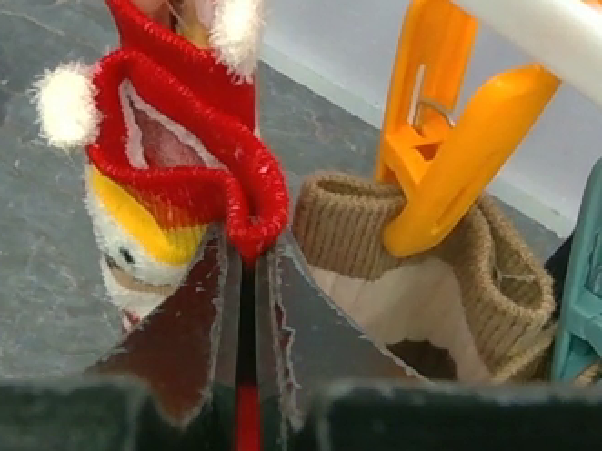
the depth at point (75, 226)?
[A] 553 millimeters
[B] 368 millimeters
[A]

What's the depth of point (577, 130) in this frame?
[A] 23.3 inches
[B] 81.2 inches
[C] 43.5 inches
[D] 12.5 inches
[A]

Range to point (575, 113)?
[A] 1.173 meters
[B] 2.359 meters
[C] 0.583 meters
[C]

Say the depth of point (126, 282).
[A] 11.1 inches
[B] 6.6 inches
[B]

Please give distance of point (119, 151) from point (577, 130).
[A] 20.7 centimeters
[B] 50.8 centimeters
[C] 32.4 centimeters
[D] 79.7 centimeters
[B]

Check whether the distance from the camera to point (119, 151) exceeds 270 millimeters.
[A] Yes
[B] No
[B]

